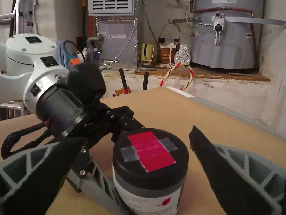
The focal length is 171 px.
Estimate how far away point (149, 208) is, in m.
0.143
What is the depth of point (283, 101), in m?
1.164
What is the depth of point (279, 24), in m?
1.110
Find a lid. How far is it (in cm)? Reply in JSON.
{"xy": [149, 153], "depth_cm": 15.2}
